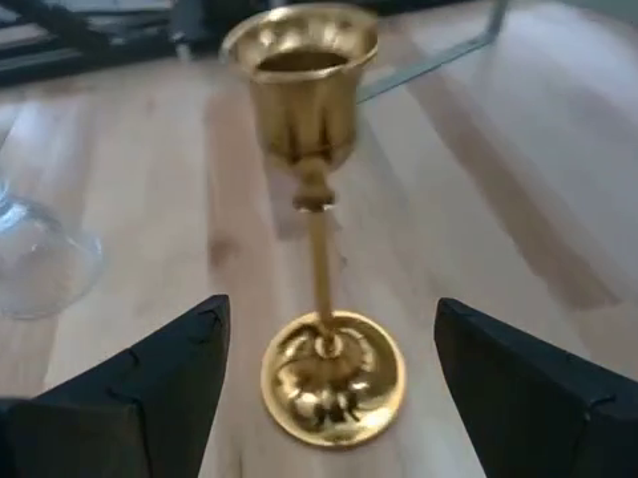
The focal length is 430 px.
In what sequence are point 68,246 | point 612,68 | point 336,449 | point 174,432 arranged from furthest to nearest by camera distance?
point 612,68 > point 68,246 > point 336,449 > point 174,432

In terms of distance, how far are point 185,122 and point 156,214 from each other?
0.382 ft

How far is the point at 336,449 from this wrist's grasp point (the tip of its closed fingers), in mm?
102

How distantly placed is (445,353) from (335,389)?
10.4 cm

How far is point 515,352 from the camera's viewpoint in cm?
7.6

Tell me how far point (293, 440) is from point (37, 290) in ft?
0.604

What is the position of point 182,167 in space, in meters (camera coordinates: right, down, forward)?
(-0.105, -0.055, 0.327)

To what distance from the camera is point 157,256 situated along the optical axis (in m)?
0.265

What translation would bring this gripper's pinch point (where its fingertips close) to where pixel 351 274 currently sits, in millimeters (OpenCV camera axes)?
(14, 1, 136)

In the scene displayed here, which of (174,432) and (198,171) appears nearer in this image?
(174,432)

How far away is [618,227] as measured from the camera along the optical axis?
255 mm

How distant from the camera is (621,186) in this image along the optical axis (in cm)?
27.7

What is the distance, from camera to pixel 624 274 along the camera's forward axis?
0.233 meters

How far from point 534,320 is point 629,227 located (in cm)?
9.2

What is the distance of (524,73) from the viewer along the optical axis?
379 millimetres

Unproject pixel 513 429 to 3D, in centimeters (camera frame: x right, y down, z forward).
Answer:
(3.4, 3.3, 7.6)

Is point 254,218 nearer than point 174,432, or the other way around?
point 174,432

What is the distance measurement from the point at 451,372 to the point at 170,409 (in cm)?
6.1

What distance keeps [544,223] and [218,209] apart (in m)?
0.204

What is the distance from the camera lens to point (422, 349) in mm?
211

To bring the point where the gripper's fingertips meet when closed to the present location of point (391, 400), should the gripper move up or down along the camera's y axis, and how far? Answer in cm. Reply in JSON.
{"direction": "down", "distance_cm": 5.2}

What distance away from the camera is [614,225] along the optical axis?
256 mm

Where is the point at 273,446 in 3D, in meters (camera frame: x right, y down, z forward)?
(-0.020, 0.090, 0.185)

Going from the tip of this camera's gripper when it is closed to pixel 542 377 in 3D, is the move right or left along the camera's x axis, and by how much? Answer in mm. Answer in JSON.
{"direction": "right", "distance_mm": 31}

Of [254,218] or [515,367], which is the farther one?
[254,218]

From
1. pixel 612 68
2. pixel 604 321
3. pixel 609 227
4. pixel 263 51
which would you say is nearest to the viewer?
pixel 263 51

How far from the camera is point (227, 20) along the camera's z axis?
432 millimetres
